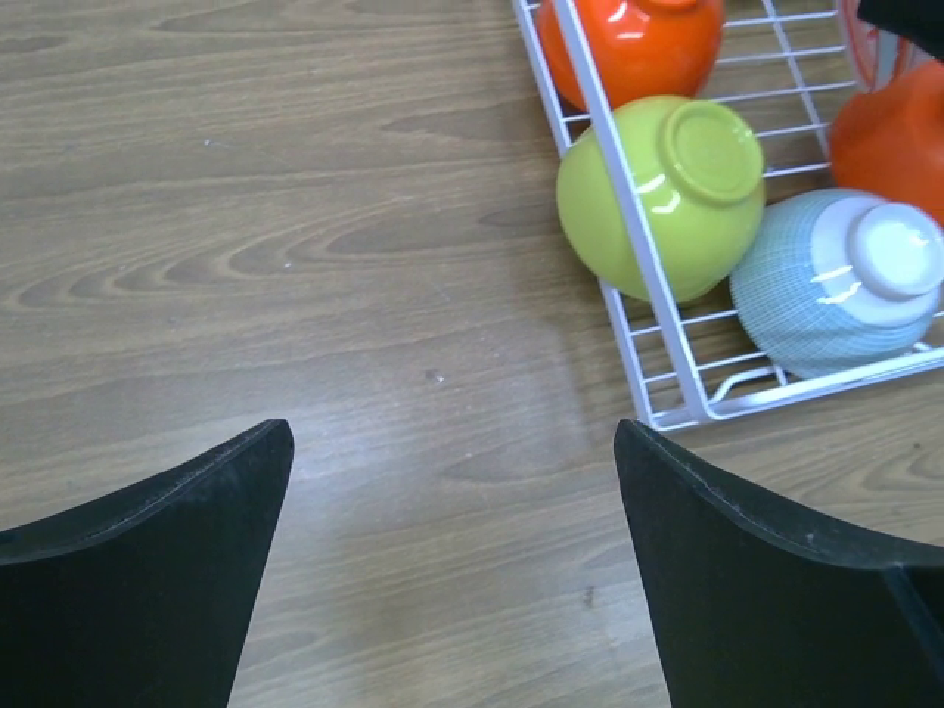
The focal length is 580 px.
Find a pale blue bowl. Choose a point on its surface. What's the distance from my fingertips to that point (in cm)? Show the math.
Where the fingertips would meet: at (450, 434), depth ≈ 14.9 cm
Pale blue bowl: at (807, 335), depth ≈ 29.4 cm
Ahead = object depth − fingertip depth = 29.4 − 14.9 = 14.5 cm
Right of the fingertips ≈ 17.6 cm
Down from the fingertips ≈ -3.2 cm
Distance = √(ahead² + right² + down²) = √(14.5² + 17.6² + (-3.2)²) = 23.0 cm
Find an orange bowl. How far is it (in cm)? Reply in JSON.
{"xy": [654, 47], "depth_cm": 30.1}
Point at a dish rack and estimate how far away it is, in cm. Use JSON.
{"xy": [791, 96], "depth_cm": 41.8}
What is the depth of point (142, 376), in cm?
31.7
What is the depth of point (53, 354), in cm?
31.3
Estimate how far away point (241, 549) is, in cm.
11.9
